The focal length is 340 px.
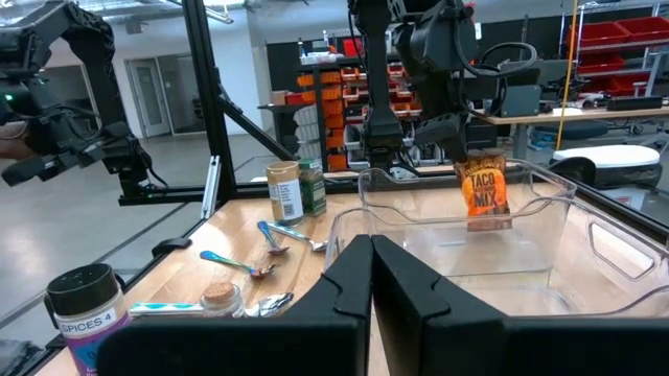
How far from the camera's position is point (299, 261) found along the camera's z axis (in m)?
0.494

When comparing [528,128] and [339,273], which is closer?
[339,273]

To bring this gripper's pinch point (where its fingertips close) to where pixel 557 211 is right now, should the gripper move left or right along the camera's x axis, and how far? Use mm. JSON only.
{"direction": "right", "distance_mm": 243}

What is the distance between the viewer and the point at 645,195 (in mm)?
1686

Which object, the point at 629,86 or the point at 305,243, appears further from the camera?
the point at 629,86

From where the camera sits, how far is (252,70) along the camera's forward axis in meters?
4.886

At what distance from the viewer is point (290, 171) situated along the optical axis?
0.589 m

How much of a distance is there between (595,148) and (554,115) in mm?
351

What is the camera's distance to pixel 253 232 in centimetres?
60.7

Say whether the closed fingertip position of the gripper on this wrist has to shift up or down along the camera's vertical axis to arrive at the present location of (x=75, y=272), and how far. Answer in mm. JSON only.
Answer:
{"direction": "down", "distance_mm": 52}

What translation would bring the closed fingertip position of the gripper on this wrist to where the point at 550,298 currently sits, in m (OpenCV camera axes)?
(0.223, 0.100, 0.257)

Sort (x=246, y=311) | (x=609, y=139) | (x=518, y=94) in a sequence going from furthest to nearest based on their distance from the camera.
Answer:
(x=609, y=139)
(x=518, y=94)
(x=246, y=311)

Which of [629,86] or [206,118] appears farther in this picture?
[629,86]

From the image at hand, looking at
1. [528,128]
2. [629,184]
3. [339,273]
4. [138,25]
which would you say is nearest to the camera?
[339,273]

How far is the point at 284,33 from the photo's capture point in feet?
15.449

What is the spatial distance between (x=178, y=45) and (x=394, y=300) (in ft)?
18.687

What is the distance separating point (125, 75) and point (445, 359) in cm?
604.0

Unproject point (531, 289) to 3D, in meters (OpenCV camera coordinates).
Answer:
(0.223, 0.114, 0.382)

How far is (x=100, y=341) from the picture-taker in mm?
278

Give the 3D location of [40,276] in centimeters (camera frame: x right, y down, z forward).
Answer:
(-202.9, 59.0, 229.0)

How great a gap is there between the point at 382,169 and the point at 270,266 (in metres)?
0.344

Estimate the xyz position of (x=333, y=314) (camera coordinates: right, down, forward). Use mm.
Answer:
(0, 21, 58)

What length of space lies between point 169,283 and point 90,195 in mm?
4529

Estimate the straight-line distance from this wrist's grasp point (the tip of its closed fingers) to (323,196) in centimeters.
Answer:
54.9

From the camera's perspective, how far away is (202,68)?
2.302 feet

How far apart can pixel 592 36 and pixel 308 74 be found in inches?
123.22

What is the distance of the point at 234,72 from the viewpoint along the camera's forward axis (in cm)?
490.8
